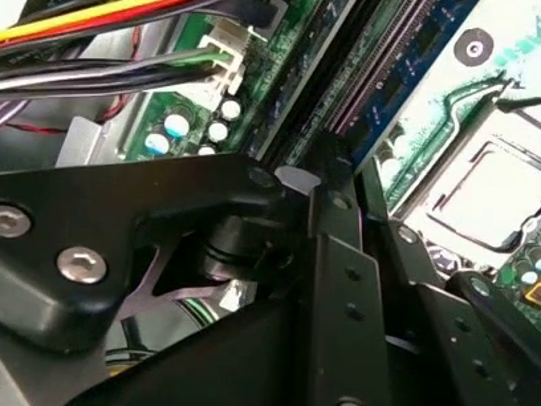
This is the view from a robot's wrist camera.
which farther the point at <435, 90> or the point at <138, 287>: The point at <435, 90>
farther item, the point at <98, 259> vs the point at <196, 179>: The point at <196, 179>
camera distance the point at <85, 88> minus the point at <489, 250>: -7.0 centimetres
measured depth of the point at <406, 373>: 8.6 centimetres
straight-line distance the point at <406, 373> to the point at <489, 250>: 12.0 centimetres
